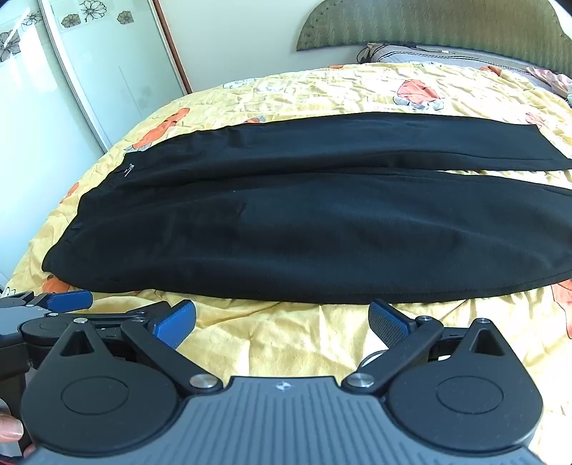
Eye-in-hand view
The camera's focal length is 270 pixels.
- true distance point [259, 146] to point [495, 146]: 0.339m
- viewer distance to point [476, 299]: 0.152m
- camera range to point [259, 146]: 0.367m
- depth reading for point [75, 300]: 0.192m
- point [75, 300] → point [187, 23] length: 1.652m
